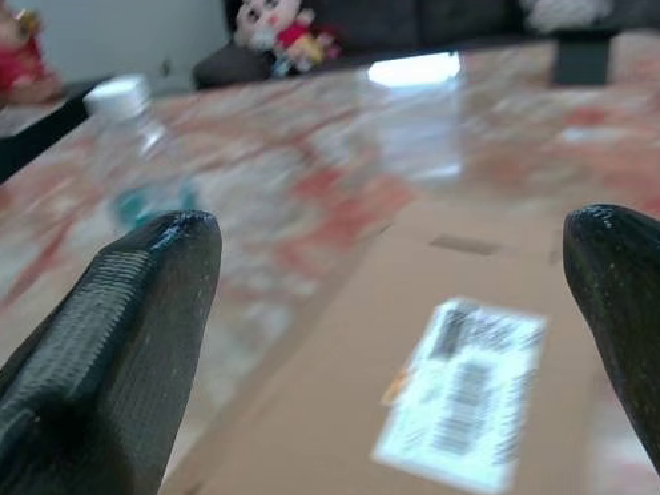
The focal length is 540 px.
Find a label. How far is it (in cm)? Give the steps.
Location: (462, 394)
Edge pixels: (403, 380), (526, 409)
Span in pixels = sqrt((526 - 403)**2 + (409 - 380)**2) = 126 px
True span ~ 5.5 cm
Depth = focal length * true span / span in pixels = 540 * 5.5 / 126 = 23.6 cm
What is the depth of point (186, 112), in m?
0.785
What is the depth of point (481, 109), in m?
0.604
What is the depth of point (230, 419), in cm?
25.0
